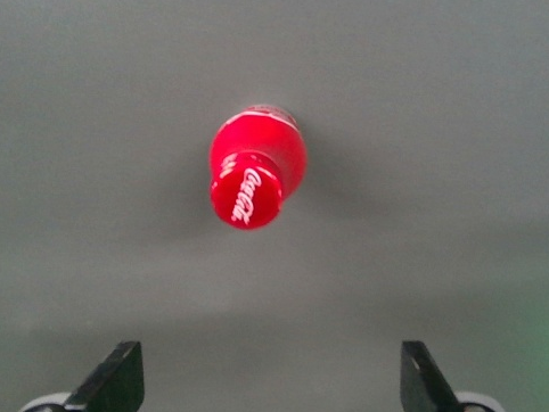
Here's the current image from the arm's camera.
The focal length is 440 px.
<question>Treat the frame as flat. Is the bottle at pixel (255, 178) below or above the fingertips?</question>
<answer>above</answer>
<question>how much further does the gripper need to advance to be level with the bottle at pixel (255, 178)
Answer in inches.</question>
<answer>about 1.7 inches</answer>
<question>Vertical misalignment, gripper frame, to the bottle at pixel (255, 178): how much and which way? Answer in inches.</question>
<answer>up 2.3 inches</answer>
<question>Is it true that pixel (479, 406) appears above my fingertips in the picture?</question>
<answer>no</answer>
